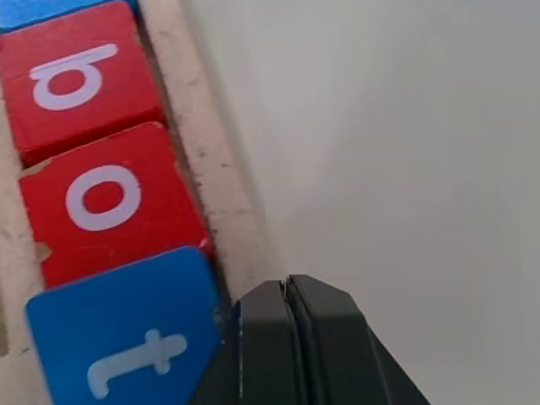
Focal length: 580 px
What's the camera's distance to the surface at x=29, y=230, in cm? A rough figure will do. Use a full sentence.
The surface at x=29, y=230 lies at roughly 11 cm from the camera.
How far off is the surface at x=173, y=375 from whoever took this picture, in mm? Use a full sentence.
Seen from the camera, the surface at x=173, y=375 lies at a depth of 92 mm.
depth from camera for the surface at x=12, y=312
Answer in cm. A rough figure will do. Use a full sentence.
The surface at x=12, y=312 has a depth from the camera of 11 cm.
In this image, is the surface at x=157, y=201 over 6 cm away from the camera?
yes
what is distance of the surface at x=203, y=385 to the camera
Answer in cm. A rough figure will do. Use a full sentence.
The camera is separated from the surface at x=203, y=385 by 7 cm.
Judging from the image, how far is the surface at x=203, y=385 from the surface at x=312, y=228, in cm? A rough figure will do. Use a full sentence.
Going straight from the surface at x=203, y=385 to the surface at x=312, y=228 covers 6 cm.
